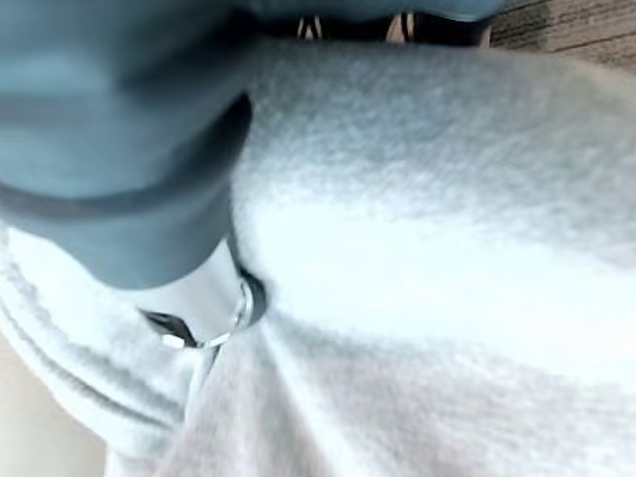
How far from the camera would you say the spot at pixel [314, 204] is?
7.4 centimeters.

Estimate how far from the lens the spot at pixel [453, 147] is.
7.2 centimeters.

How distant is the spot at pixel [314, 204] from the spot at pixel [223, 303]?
2.7 centimeters.

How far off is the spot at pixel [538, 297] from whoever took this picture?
7.8 centimeters.

